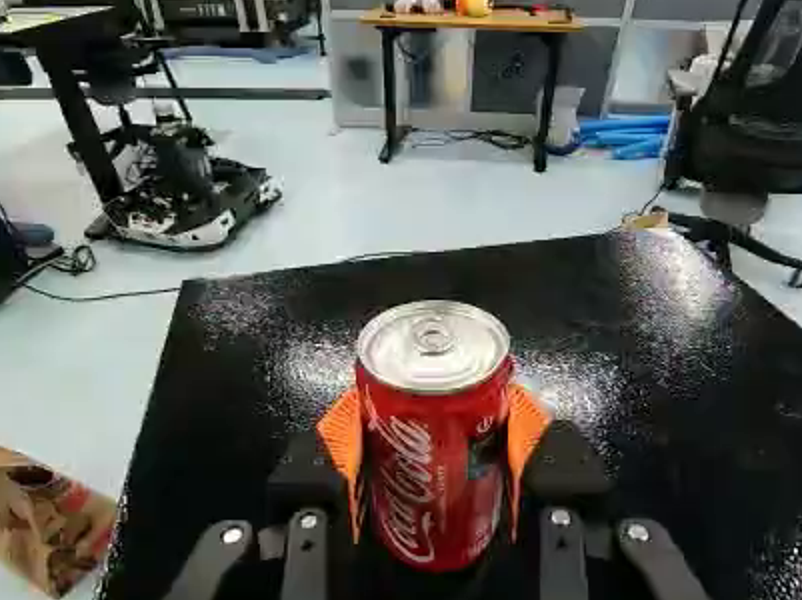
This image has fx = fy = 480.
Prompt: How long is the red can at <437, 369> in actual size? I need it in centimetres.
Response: My estimate is 11.2 cm.

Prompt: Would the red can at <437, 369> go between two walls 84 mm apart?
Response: yes

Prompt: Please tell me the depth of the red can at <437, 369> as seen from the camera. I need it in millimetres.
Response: It's about 159 mm away.

